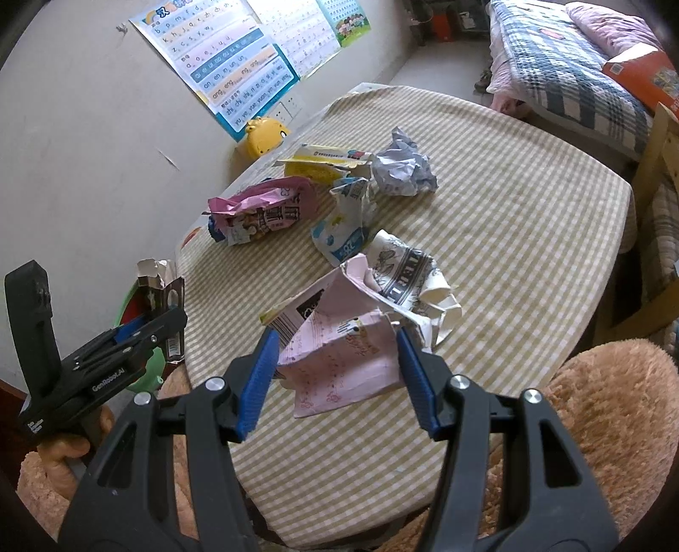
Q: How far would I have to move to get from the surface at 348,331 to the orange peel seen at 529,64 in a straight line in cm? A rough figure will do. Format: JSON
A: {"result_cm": null}
Q: Where in the image can you see a crumpled pink paper wrapper? Format: JSON
A: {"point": [340, 360]}
Q: Using depth, how far is the surface at 119,322 from the surface at 538,124 in cm? A rough figure will do. Format: JSON
A: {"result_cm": 84}
